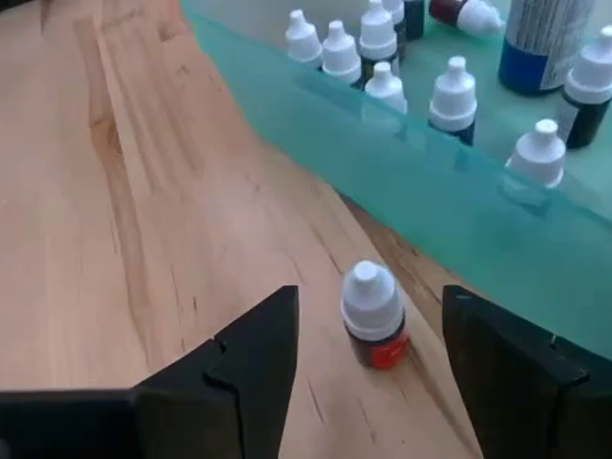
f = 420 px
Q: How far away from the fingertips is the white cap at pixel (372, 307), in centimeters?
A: ~0.3 centimeters.
